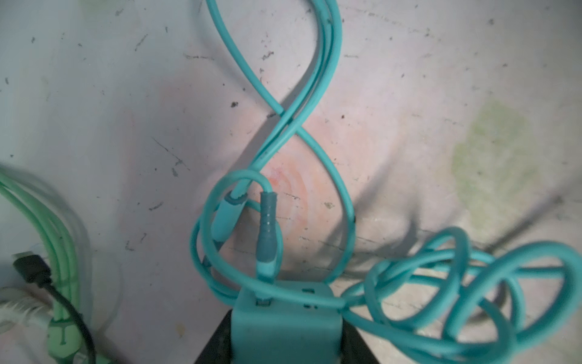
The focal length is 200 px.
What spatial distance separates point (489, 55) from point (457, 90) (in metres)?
0.015

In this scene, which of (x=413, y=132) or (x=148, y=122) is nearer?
(x=413, y=132)

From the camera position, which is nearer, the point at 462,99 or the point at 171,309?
the point at 462,99

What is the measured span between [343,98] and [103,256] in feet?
0.533

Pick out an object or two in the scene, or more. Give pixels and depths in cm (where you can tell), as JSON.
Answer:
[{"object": "USB connector", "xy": [267, 233]}, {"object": "teal charger", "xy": [283, 325], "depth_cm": 7.1}, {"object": "teal cable", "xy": [285, 121]}]

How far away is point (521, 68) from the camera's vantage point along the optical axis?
7.6cm

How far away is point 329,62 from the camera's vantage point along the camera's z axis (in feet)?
0.293

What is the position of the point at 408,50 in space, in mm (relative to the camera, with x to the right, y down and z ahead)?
(52, -57, 84)

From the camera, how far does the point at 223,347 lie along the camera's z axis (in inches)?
2.84

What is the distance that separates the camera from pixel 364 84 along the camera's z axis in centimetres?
8.9

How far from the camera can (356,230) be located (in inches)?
3.66

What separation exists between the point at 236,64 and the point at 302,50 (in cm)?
3.3

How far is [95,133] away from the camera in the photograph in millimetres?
123

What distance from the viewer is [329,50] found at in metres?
0.090

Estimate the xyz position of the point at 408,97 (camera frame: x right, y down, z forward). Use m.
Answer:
(0.052, -0.040, 0.085)

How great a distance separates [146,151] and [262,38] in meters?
0.085

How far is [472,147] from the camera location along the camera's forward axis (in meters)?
0.081
